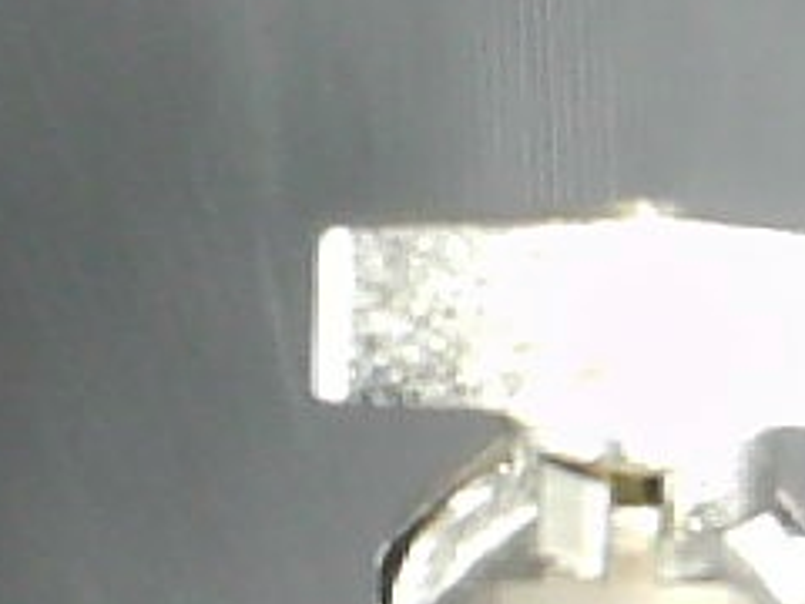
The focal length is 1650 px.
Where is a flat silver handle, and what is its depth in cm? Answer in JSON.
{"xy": [649, 323], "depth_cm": 11.5}
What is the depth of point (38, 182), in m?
0.274
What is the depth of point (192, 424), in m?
0.272
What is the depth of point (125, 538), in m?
0.270
